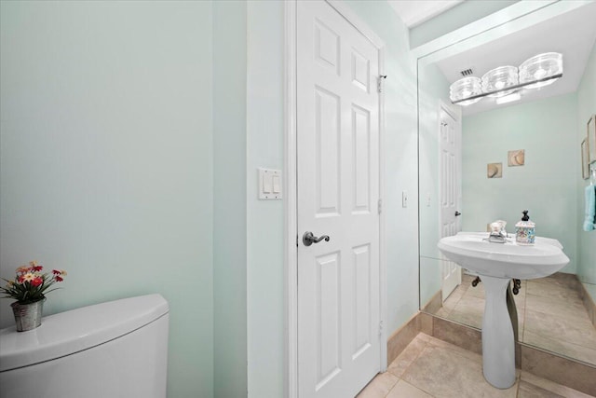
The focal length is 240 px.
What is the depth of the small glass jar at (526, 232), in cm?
156.9
